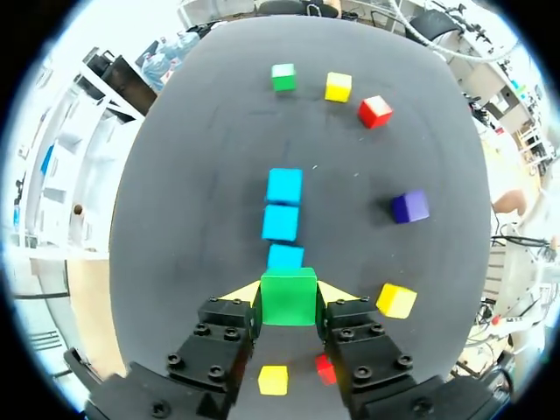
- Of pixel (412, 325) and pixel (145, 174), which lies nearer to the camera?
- pixel (412, 325)
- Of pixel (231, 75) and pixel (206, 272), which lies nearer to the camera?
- pixel (206, 272)
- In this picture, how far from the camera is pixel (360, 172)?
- 20.3 cm
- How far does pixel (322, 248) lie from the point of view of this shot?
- 19.4 cm
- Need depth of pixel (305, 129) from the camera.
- 21.6 cm
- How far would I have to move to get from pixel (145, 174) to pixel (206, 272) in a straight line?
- 18.8 cm
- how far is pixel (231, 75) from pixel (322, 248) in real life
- 31.3 cm
